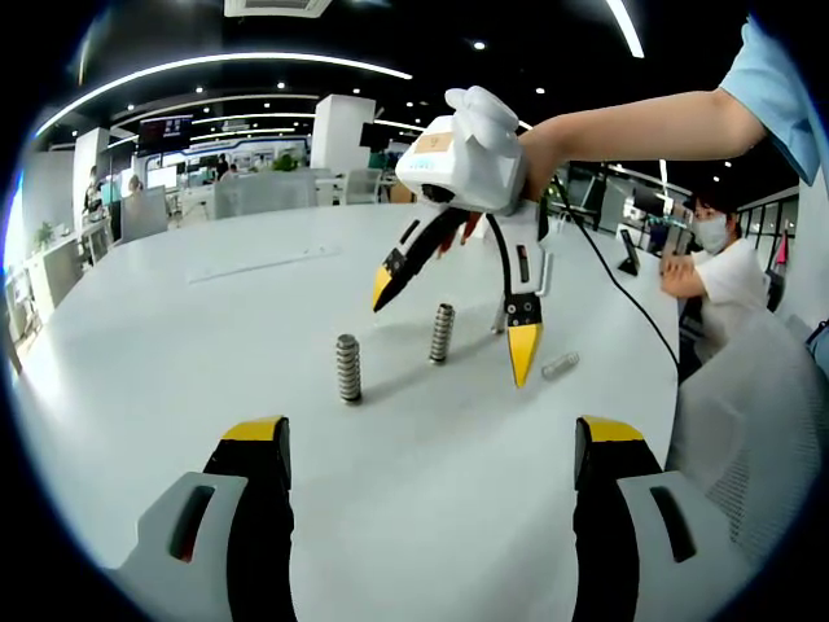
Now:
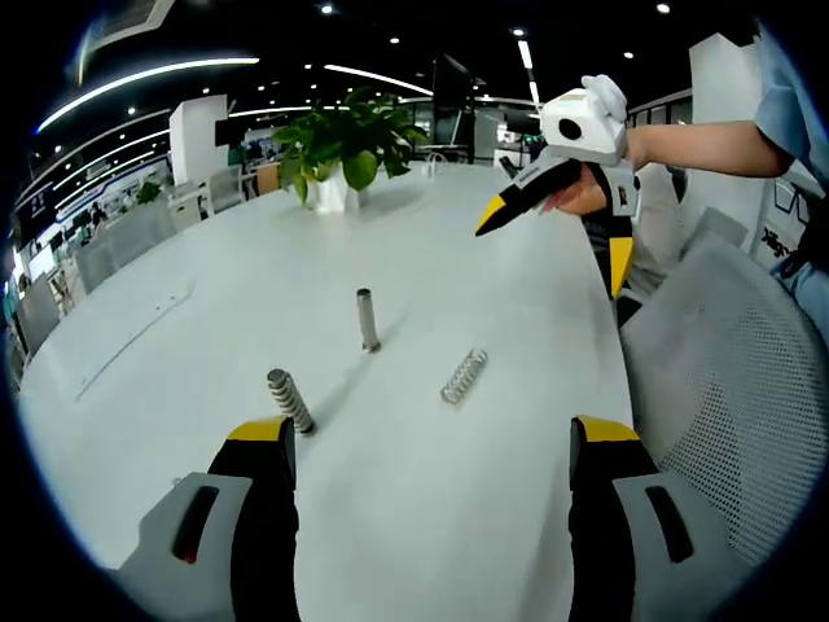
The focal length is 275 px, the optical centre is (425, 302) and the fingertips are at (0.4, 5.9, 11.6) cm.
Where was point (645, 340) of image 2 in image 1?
[697, 391]
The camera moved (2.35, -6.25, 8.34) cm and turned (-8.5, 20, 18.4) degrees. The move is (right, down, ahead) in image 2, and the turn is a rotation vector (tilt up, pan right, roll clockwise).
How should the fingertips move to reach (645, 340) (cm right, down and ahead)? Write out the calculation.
Same point in image 1: (697, 391)
Lens distortion: too large to triangulate
Depth by eye ≈ 20.9 cm
Right of the camera ≈ 22.2 cm
Down from the camera ≈ 3.8 cm
From the fingertips = (right, down, depth) - fingertips = (22.2, 3.8, 20.9) - (0.4, 5.9, 11.6) = (21.8, -2.1, 9.3) cm
Would the fingertips close on that exact spot? no
